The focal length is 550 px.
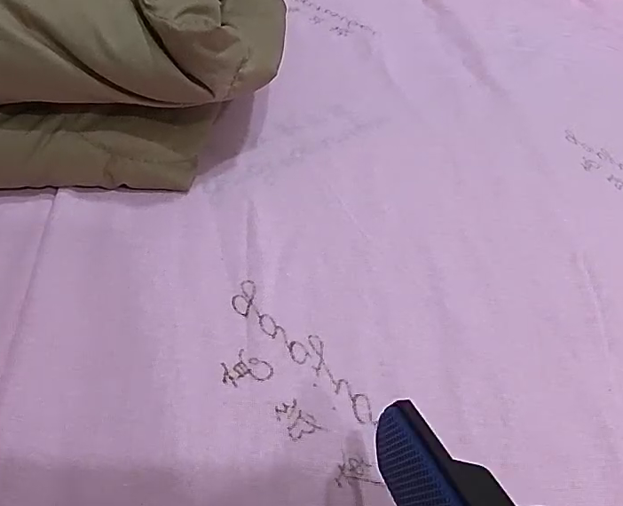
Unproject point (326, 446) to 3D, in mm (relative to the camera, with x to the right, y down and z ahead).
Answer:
(5, 48, 133)

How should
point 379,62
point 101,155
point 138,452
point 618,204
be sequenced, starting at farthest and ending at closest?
1. point 379,62
2. point 618,204
3. point 101,155
4. point 138,452

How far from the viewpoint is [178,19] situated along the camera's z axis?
156 mm

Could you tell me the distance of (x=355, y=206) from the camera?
0.200m

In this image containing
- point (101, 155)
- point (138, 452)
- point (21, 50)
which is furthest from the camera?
point (101, 155)

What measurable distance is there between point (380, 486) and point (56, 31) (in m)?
0.157

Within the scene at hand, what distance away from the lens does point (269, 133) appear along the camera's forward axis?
0.741 feet

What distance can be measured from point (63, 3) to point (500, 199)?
0.583 feet

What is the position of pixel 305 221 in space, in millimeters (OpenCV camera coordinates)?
(-2, -11, 190)

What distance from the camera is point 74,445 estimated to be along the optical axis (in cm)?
11.9

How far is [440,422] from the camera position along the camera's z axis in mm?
143

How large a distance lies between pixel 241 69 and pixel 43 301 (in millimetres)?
97

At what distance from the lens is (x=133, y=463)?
0.120 m

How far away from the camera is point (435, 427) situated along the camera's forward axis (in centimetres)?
14.2

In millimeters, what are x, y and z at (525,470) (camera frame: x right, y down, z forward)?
(62, 58, 136)

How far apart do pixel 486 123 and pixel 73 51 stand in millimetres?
196

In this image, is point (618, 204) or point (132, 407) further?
point (618, 204)

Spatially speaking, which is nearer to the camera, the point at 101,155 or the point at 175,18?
the point at 175,18

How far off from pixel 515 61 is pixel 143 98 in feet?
0.843

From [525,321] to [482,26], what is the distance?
0.261m

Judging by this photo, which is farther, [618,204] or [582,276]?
[618,204]

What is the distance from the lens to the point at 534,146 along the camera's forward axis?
25.5cm

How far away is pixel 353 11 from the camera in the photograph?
33.6 centimetres
